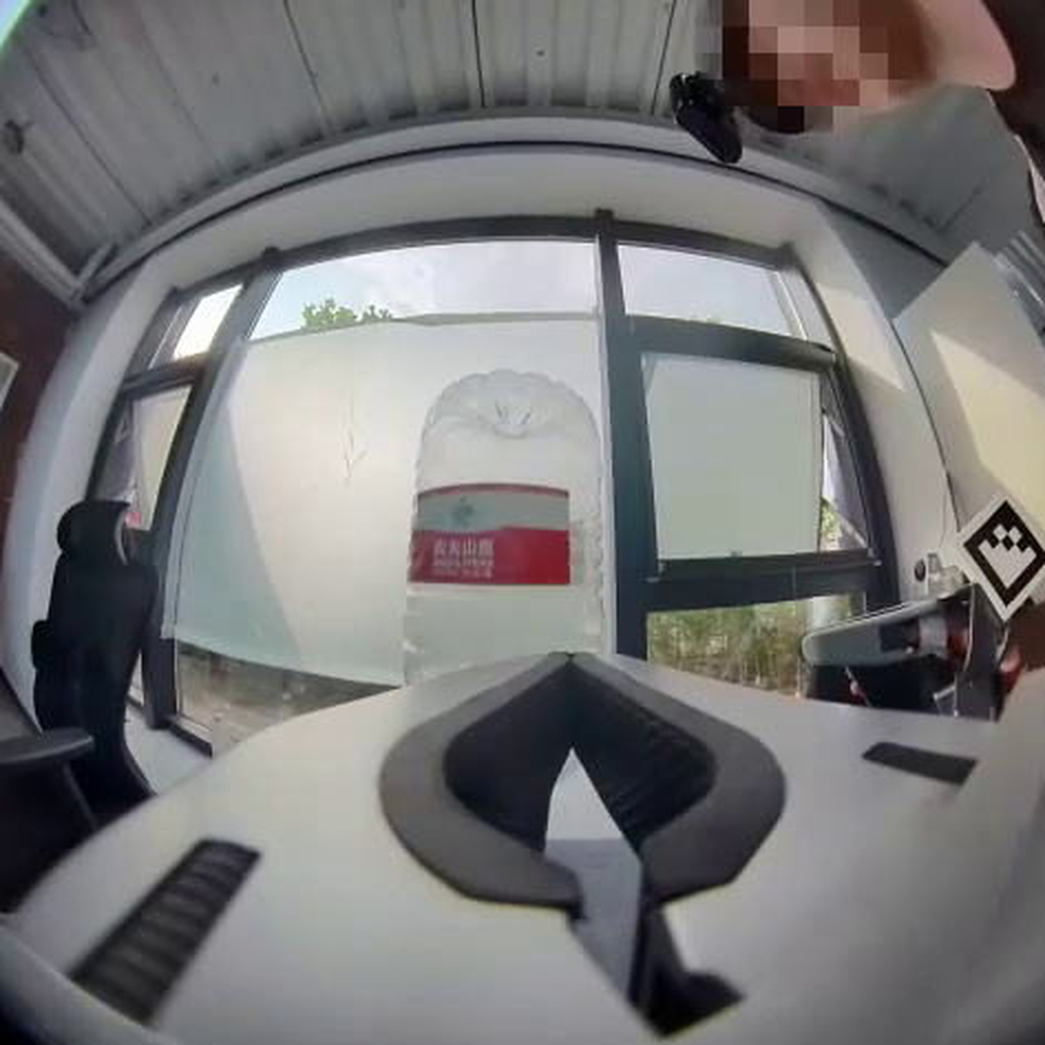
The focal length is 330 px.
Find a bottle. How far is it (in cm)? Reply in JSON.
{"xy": [504, 540], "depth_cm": 31.5}
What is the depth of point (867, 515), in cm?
90.0
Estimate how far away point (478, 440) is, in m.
0.344
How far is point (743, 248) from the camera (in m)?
1.255
